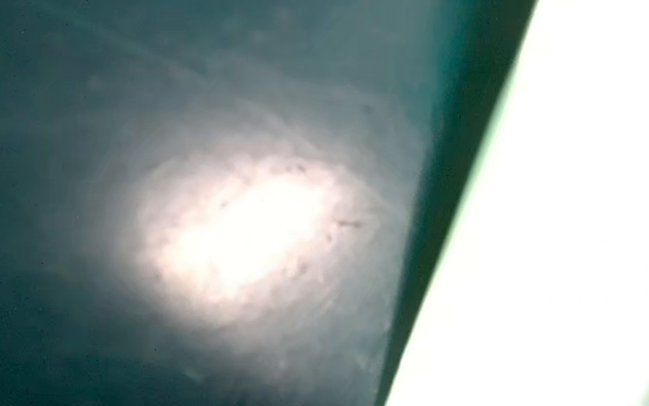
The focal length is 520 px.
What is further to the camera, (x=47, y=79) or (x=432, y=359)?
(x=432, y=359)

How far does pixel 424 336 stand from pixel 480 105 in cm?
3.8

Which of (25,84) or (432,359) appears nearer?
(25,84)

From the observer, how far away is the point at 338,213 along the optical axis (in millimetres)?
68

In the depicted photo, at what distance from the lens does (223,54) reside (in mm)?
53

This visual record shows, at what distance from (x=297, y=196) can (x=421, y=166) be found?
20 mm

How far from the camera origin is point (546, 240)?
0.09 metres

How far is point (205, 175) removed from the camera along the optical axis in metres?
0.06

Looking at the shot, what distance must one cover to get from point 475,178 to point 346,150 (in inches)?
1.02

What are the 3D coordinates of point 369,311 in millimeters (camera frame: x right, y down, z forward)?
(7, 15, 78)

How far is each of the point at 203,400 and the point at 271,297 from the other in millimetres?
14

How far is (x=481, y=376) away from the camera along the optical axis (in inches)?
3.97

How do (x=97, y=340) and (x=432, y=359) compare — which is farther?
(x=432, y=359)

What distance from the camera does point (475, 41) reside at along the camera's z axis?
0.07 meters

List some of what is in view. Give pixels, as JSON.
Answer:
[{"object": "paper plane", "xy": [625, 87]}]

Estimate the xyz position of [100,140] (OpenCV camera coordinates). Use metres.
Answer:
(-0.020, -0.006, 0.050)

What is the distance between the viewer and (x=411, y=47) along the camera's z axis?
0.06 metres

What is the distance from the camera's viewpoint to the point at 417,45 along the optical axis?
0.06 metres
